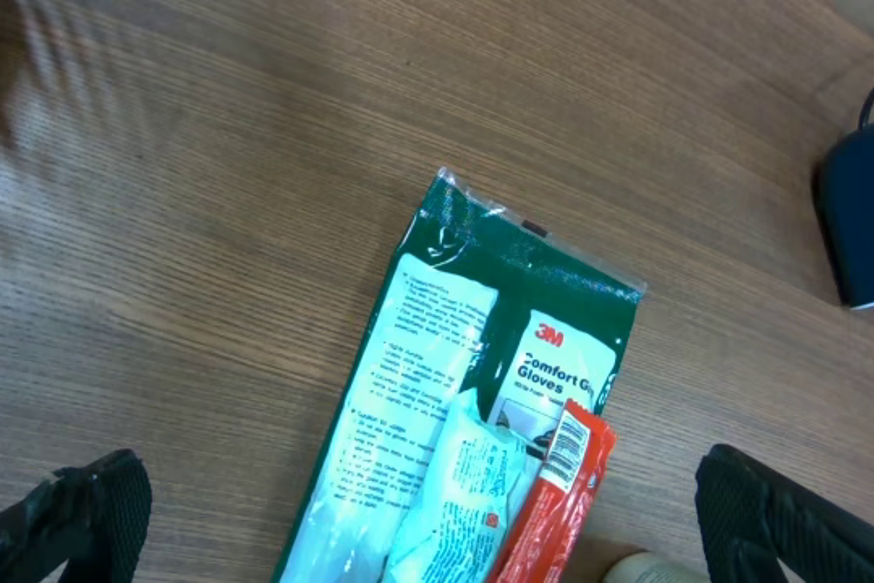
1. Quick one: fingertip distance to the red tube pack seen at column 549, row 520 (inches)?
It's 5.7 inches.
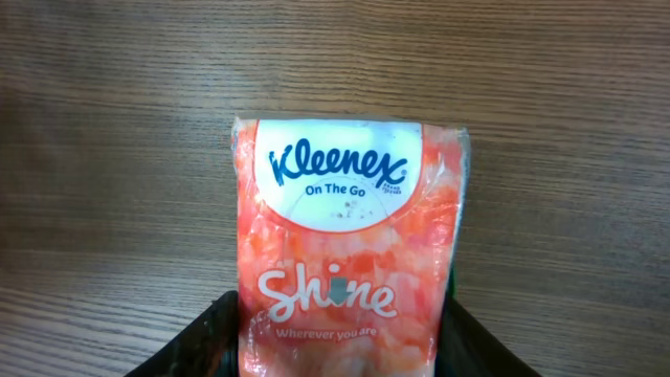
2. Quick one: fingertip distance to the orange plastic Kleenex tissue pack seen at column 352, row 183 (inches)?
It's 1.7 inches.
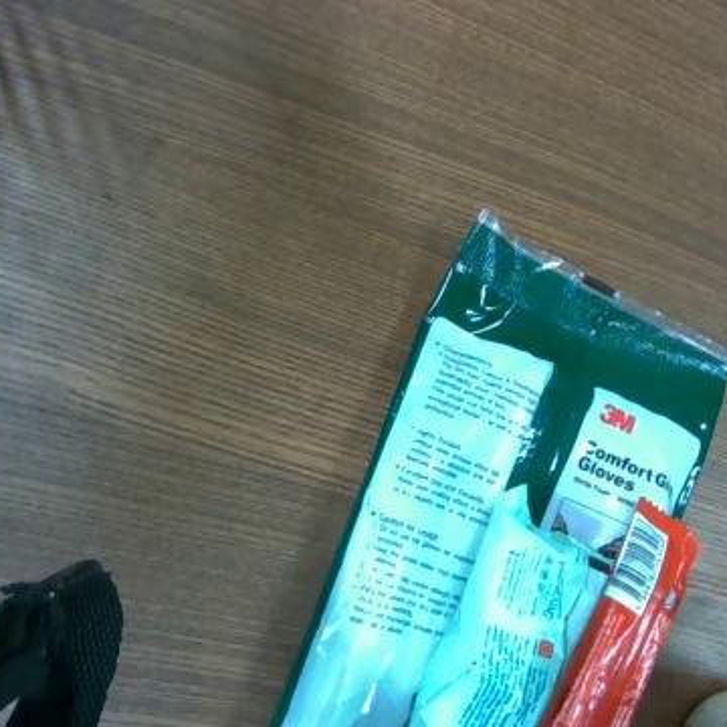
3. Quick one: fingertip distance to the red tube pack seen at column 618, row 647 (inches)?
It's 5.8 inches.
